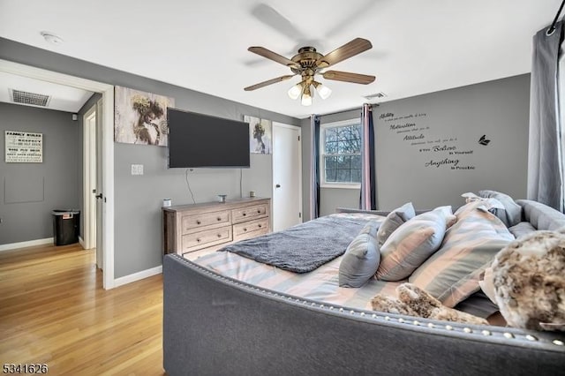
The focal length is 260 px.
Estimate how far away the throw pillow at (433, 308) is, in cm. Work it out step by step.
Edges: (370, 306), (489, 323)
Physical span ≈ 38.0 cm
Span in the image = √((489 − 370)² + (323 − 306)²) = 120 px
Distance = focal length × physical span / span in the image = 260 × 38.0 / 120 = 82.3 cm
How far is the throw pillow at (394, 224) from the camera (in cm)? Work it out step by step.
Edges: (377, 237), (413, 205)
Physical span ≈ 31.1 cm
Span in the image = √((413 − 377)² + (237 − 205)²) = 48 px
Distance = focal length × physical span / span in the image = 260 × 31.1 / 48 = 168.5 cm
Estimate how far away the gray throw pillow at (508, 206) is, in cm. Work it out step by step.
Edges: (483, 190), (517, 224)
Physical span ≈ 32.9 cm
Span in the image = √((517 − 483)² + (224 − 190)²) = 48 px
Distance = focal length × physical span / span in the image = 260 × 32.9 / 48 = 178.2 cm
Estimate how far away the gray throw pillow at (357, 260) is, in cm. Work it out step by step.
Edges: (372, 235), (348, 287)
Physical span ≈ 27.6 cm
Span in the image = √((372 − 348)² + (287 − 235)²) = 57 px
Distance = focal length × physical span / span in the image = 260 × 27.6 / 57 = 125.9 cm
